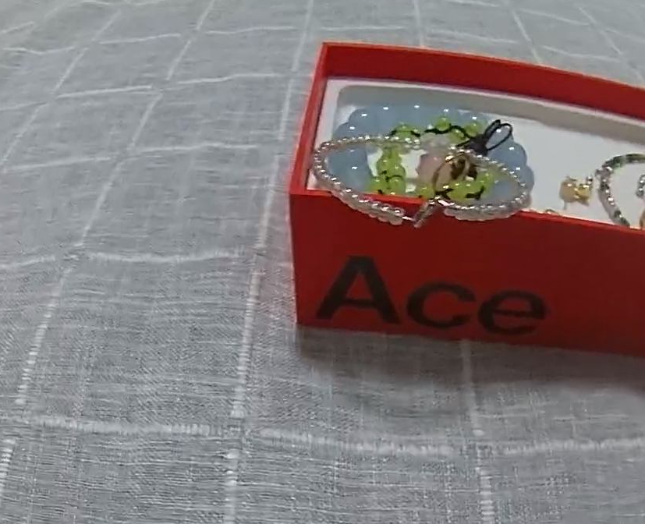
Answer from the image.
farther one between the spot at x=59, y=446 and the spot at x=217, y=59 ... spot at x=217, y=59
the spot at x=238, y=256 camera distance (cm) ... 21.2
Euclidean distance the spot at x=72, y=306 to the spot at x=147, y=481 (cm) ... 7.6
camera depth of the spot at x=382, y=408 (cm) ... 17.0
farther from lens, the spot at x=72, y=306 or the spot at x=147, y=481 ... spot at x=72, y=306
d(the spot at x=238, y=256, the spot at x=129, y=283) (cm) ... 4.1
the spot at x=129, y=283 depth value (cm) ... 20.3
